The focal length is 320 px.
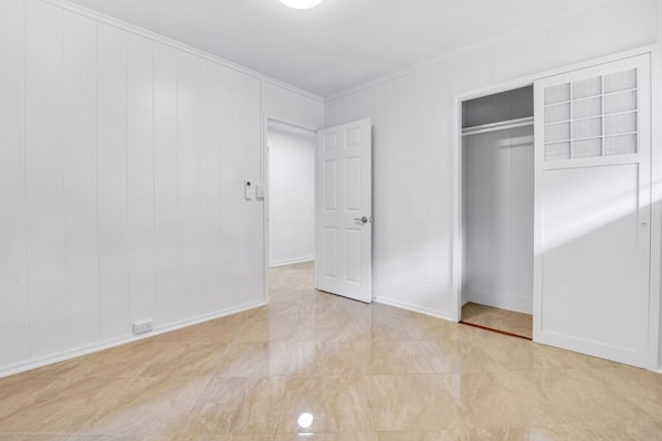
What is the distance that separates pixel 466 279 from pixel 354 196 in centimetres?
164

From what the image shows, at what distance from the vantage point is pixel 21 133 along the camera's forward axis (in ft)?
6.94

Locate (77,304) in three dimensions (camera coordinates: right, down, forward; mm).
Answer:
(-1839, 609, 2359)

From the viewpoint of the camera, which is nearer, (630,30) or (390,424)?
(390,424)

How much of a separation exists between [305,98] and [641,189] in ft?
10.8

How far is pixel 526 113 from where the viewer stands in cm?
337

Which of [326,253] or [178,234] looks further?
[326,253]

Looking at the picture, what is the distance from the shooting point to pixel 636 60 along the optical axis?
216 centimetres

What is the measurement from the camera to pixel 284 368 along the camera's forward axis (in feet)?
7.12

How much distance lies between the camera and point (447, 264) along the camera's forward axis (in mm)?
3156

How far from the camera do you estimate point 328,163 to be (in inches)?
160

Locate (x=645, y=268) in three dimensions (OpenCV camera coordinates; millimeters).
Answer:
(2065, 310, 2134)

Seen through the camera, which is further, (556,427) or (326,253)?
(326,253)

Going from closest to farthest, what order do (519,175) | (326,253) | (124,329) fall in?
(124,329), (519,175), (326,253)

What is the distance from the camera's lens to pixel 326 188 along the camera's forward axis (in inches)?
161

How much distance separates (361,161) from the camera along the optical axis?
3.69 meters

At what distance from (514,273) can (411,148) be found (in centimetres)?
170

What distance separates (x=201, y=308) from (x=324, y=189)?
1984mm

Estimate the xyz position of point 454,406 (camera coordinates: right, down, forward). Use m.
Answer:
(0.67, 1.00, 1.76)

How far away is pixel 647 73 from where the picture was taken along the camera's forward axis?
2.12 metres

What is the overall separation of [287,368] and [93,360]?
1397 millimetres

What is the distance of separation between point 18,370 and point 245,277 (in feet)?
5.84

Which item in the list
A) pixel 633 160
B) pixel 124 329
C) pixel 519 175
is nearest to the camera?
pixel 633 160
